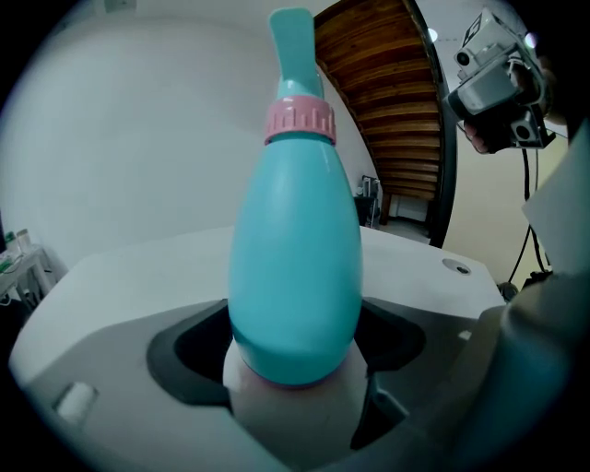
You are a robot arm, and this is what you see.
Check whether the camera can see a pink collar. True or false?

True

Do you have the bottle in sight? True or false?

True

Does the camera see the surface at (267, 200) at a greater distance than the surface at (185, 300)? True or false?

False

